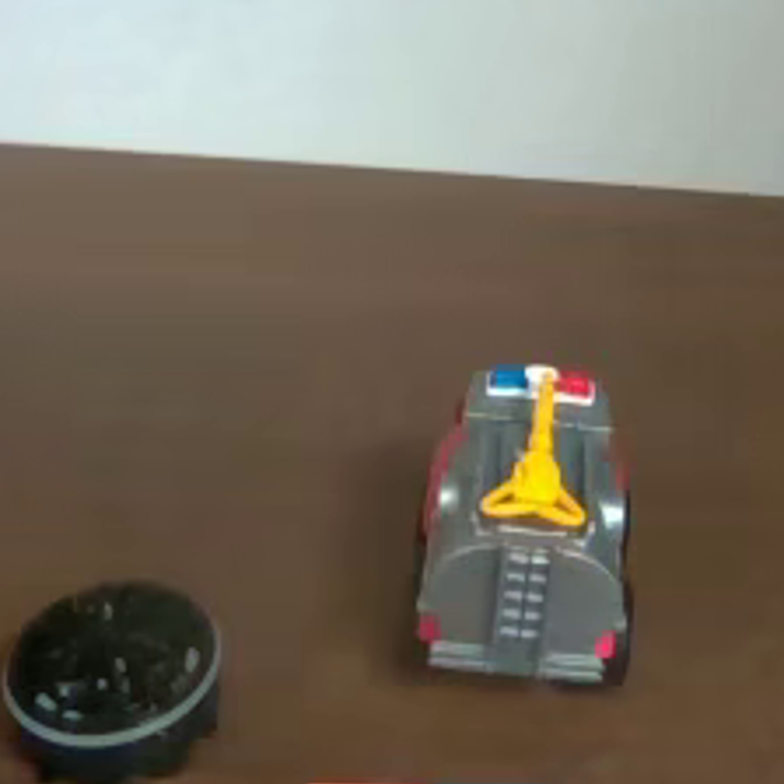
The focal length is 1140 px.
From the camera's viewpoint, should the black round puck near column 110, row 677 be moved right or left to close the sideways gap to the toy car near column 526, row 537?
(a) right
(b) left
(a) right
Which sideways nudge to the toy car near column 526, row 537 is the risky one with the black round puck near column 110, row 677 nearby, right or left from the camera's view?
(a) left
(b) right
(a) left
